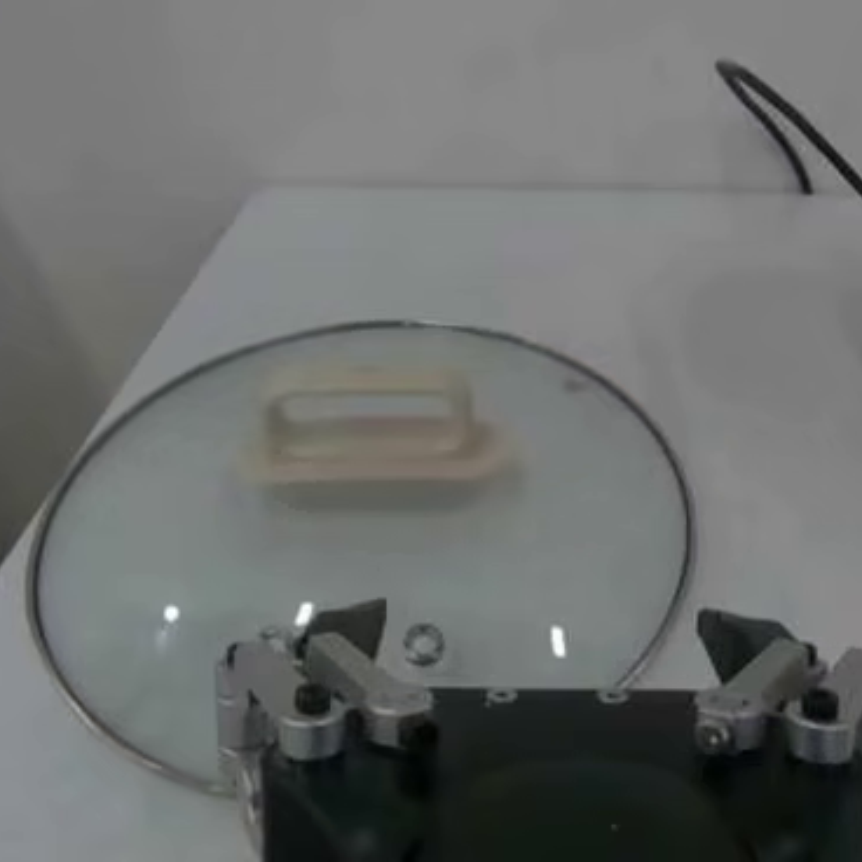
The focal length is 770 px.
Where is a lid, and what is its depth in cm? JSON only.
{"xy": [413, 464], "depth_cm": 32.2}
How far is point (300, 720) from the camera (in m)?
0.14
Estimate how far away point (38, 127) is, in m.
0.60
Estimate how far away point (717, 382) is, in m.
0.43
